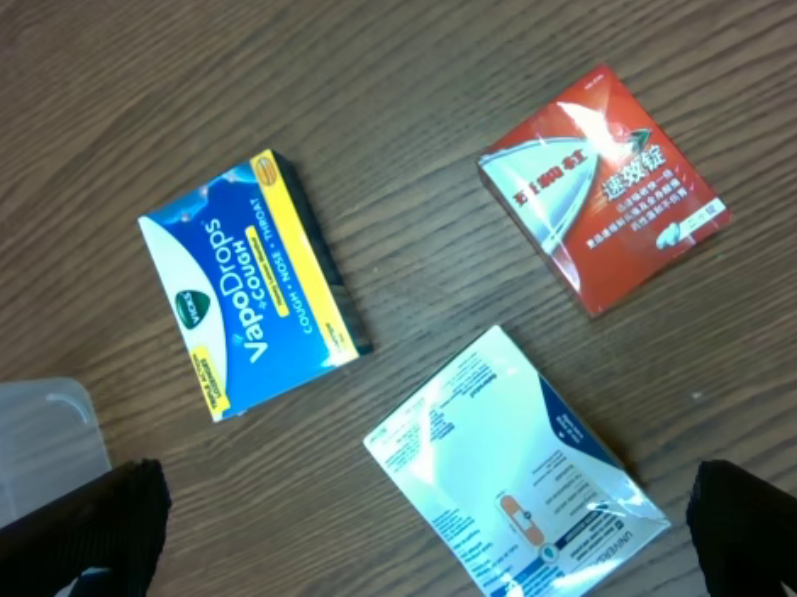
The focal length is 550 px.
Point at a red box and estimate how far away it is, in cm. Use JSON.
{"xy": [607, 199], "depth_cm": 23.6}
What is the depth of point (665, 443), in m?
0.255
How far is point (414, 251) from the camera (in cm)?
28.1
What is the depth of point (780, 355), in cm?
24.7
